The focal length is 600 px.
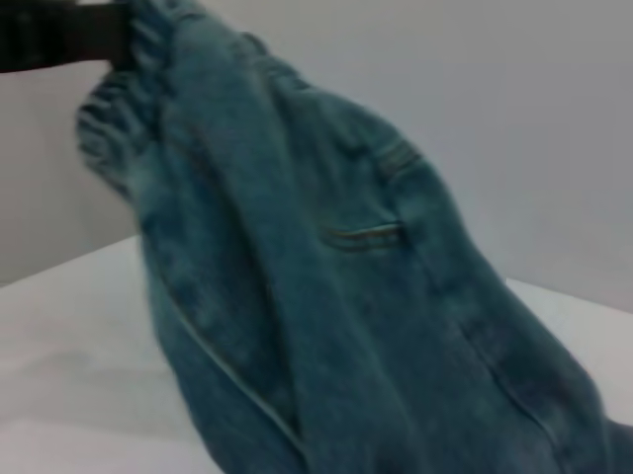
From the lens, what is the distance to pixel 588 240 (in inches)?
15.45

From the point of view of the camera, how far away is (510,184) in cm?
41.9

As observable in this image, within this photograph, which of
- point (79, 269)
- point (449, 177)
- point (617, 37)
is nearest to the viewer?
point (617, 37)

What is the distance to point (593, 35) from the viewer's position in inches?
12.95

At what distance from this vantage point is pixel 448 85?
42.0cm

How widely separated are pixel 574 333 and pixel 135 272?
42.4 cm

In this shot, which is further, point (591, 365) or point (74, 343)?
point (74, 343)

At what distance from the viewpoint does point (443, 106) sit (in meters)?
0.433

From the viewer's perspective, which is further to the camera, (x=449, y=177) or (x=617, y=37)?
(x=449, y=177)

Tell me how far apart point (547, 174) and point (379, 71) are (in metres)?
0.153

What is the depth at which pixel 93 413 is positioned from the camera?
40.4cm

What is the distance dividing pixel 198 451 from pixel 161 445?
1.09 inches

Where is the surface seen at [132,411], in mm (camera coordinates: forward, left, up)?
(397, 126, -114)

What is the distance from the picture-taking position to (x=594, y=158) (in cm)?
36.2

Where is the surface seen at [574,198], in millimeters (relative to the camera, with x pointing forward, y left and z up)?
(386, -160, 25)

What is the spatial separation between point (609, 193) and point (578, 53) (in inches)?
3.39

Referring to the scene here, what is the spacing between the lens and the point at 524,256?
440 millimetres
